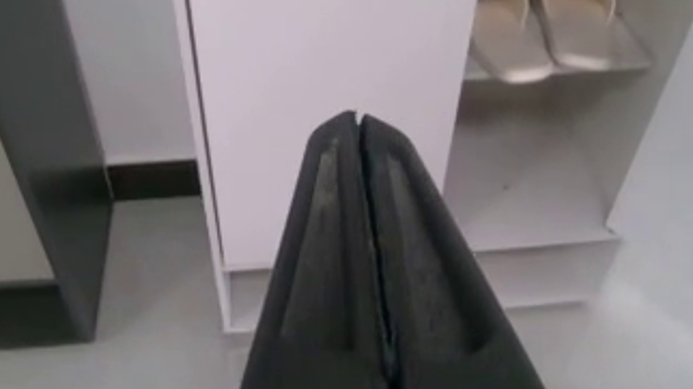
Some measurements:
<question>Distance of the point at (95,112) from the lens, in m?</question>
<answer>Around 0.945 m.</answer>
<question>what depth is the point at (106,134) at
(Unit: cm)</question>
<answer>About 97.4 cm.</answer>
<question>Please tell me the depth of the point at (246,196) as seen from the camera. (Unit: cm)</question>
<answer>The depth is 72.1 cm.</answer>
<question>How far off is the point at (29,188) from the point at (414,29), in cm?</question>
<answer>approx 40.8 cm</answer>
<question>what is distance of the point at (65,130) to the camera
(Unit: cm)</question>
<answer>81.8 cm or so.</answer>
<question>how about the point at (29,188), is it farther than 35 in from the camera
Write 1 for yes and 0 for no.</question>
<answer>0</answer>
